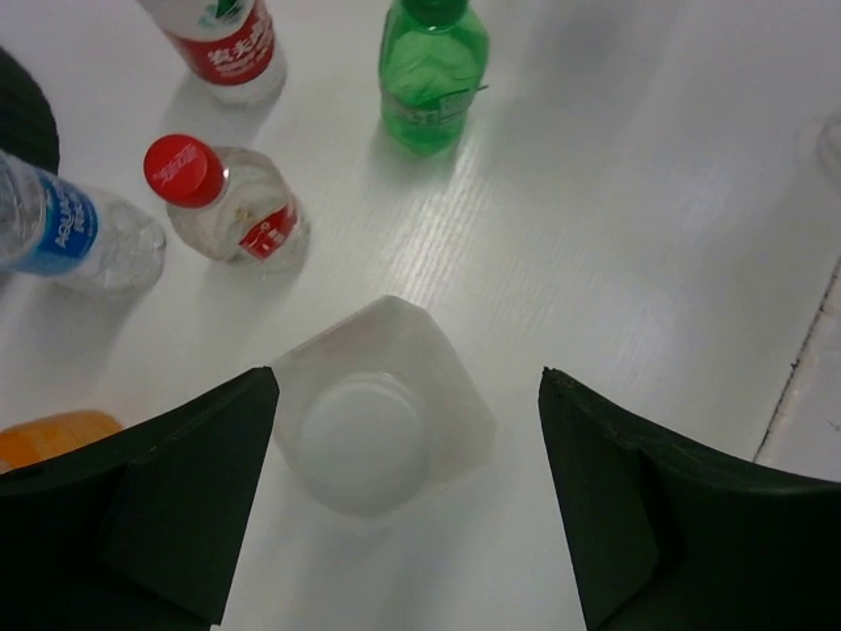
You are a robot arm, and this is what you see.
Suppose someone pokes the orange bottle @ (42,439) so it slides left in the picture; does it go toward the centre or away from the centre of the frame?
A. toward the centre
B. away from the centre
B.
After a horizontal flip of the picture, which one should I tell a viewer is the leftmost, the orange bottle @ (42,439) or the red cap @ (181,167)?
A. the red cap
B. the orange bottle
A.
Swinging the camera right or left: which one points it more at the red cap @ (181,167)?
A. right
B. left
B.
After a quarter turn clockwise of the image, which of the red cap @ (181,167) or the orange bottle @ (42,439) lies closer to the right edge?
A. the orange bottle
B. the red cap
B.
